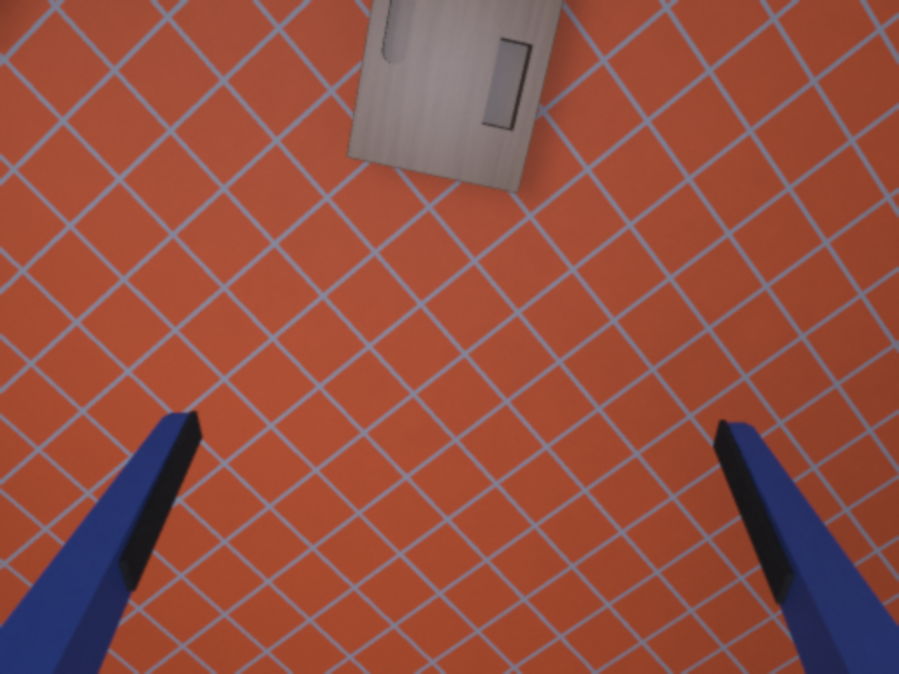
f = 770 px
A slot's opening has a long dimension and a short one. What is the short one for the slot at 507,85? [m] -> 0.013 m
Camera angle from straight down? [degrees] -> 19 degrees
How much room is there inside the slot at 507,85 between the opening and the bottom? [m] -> 0.017 m
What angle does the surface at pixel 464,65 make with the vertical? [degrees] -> 90 degrees
